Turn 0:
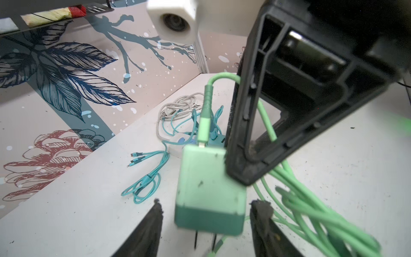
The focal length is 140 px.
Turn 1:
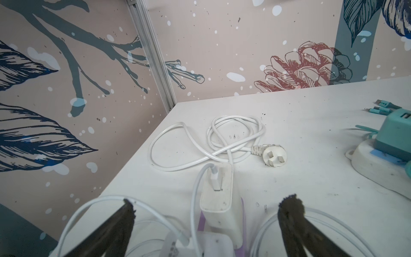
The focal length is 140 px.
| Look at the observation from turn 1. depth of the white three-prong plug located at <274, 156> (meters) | 0.226 |
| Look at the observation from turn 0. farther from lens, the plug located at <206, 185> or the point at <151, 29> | point at <151, 29> |
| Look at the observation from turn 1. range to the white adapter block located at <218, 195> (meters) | 0.115 |
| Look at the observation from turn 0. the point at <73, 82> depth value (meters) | 0.470 |
